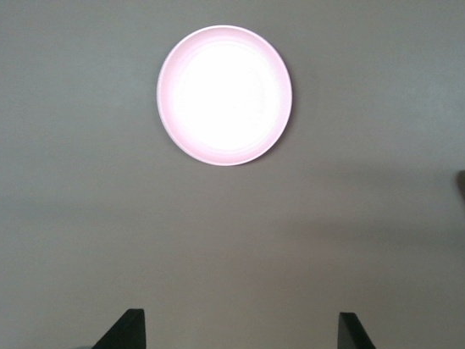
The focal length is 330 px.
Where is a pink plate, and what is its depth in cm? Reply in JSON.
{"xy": [224, 88], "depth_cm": 49.3}
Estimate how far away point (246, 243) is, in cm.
56.0
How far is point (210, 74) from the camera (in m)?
0.488
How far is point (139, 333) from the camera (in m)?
0.145
